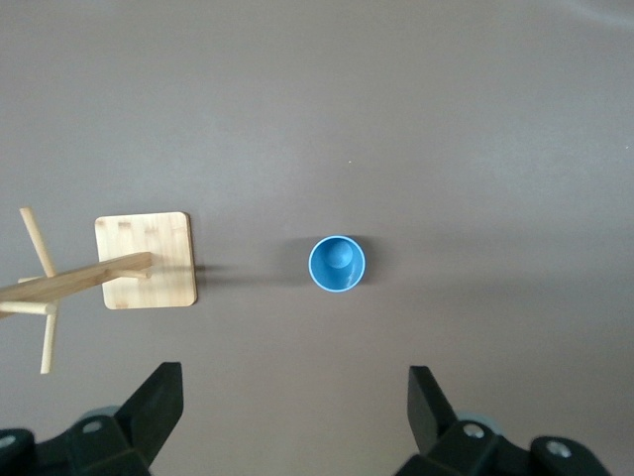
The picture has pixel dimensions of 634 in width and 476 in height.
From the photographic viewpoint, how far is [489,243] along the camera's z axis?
621 millimetres

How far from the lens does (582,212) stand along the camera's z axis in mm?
609

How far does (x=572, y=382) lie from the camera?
63.7 cm

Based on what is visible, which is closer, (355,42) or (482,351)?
(355,42)

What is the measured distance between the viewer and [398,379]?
25.69 inches

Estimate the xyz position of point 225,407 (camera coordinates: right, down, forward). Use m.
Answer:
(-0.167, 0.291, 0.675)

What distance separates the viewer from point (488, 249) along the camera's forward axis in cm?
62.2

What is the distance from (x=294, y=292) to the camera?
0.647 meters

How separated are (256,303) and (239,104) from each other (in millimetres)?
330

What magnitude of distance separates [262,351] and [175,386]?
535 mm

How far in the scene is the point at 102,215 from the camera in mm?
651

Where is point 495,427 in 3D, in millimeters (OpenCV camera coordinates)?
(301, 317, 651)

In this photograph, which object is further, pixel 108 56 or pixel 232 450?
pixel 232 450

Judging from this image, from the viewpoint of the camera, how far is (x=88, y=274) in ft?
1.583

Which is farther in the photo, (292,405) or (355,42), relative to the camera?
(292,405)

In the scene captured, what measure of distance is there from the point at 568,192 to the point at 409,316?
0.321 meters

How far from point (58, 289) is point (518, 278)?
64.8cm

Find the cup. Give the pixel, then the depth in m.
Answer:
(337,264), 0.629 m
